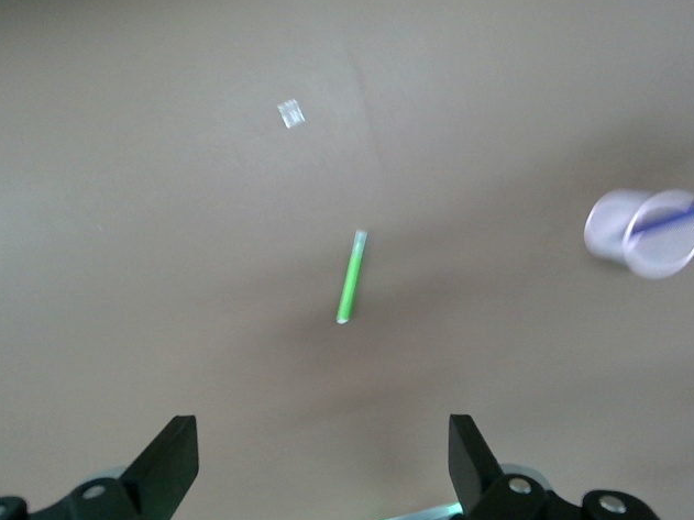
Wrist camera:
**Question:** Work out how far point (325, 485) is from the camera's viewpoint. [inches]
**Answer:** Point (325, 485) sits about 26.5 in away.

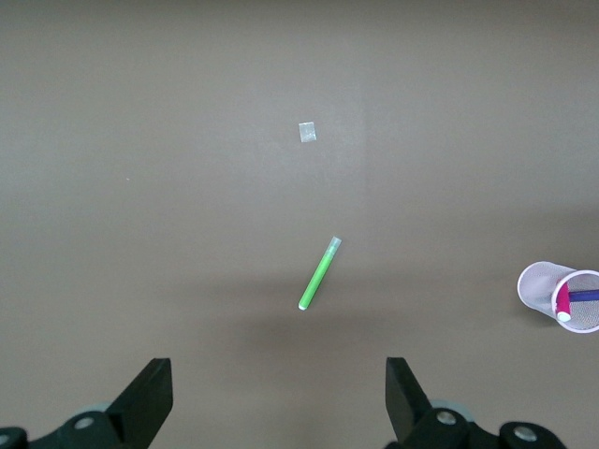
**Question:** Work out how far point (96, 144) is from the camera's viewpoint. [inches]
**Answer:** Point (96, 144) sits about 23.2 in away.

